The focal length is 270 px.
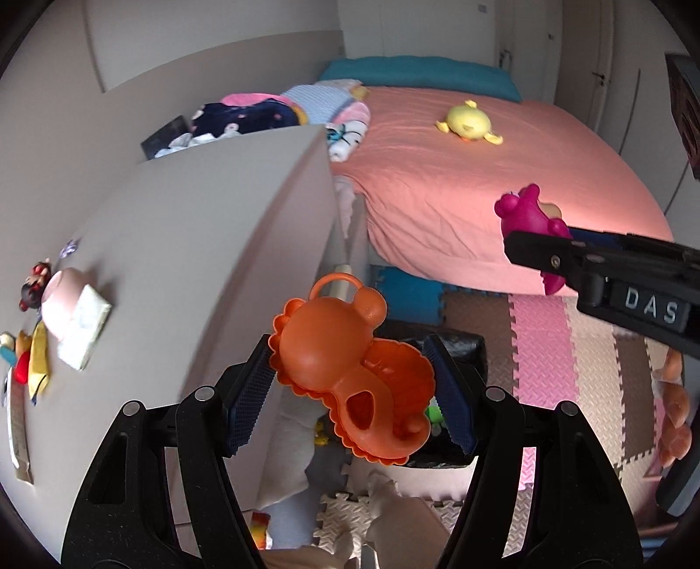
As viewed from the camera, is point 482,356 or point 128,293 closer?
point 128,293

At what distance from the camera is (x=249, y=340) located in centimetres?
21.8

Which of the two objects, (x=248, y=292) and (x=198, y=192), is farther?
(x=198, y=192)

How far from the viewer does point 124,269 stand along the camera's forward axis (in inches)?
8.31

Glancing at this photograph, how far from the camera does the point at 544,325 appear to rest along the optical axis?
2.818 feet

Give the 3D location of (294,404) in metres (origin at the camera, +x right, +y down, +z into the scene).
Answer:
(-0.148, 0.320, 0.642)

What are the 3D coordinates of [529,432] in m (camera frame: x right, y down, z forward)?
(0.052, 0.044, 0.057)

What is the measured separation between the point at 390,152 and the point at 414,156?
0.082 meters

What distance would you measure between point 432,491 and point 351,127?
1.214m

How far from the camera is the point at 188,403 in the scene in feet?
0.212

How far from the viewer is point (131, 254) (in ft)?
0.733

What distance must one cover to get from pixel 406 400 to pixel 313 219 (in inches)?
12.19

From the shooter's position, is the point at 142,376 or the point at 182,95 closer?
the point at 142,376

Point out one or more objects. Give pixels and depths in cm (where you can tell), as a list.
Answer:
- salmon sheet [481, 175]: 71.9 cm
- yellow wrapper [37, 363]
- orange bear-shaped plastic toy [346, 372]: 9.0 cm
- yellow plush [468, 123]: 81.8 cm
- white tissue pack [85, 328]
- black bin [460, 350]: 66.3 cm

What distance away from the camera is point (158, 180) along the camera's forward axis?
33.3 centimetres

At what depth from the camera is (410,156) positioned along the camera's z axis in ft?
2.612

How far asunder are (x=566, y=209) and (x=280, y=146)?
839 mm

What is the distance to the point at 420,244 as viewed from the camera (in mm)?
841
